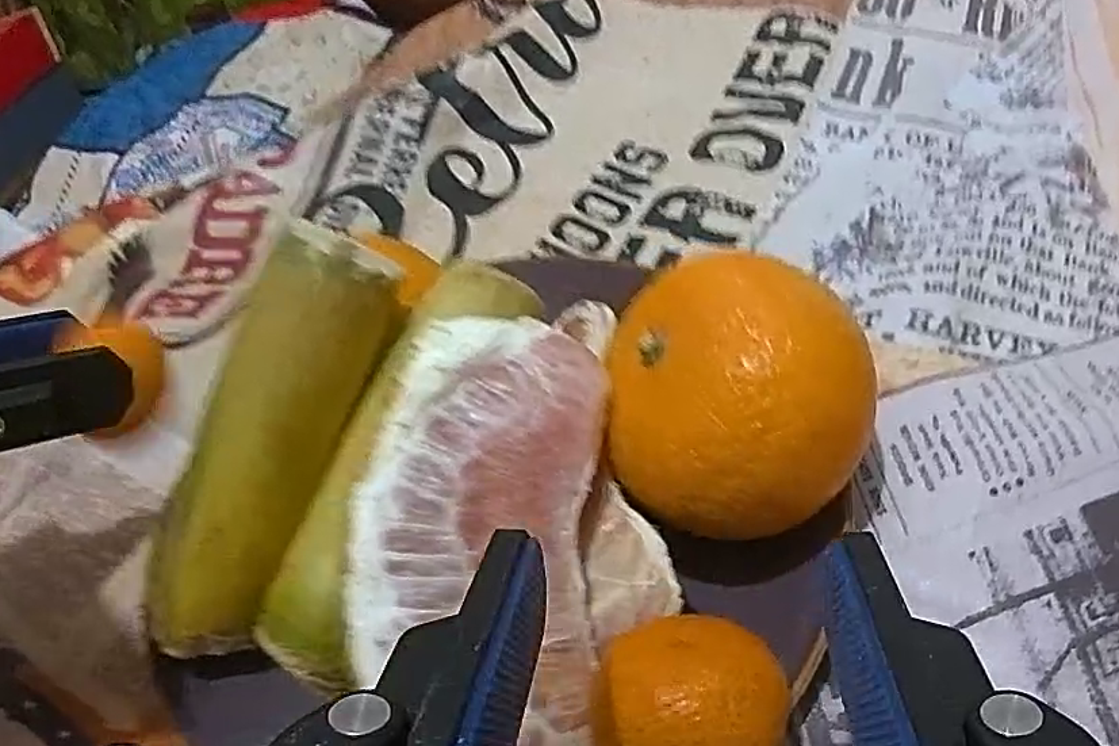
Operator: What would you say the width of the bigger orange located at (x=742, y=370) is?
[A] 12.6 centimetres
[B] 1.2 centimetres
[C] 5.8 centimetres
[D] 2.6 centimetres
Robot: C
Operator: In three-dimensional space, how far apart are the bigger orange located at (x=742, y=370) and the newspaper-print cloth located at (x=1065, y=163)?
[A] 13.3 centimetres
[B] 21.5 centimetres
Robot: B
